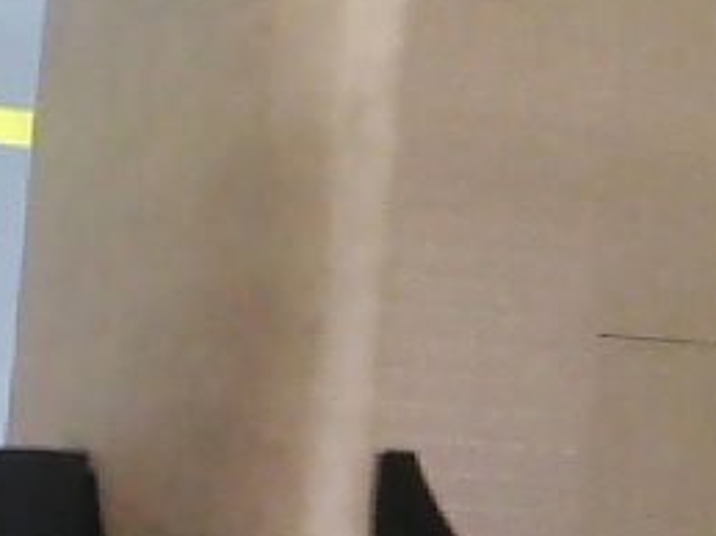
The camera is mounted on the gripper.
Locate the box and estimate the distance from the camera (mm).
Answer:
(225, 125), 89mm
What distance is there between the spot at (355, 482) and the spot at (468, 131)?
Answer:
The estimated distance from the spot at (468, 131) to the spot at (355, 482) is 275mm.
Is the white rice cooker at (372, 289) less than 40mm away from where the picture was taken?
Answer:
I don't see any white rice cooker in this image.
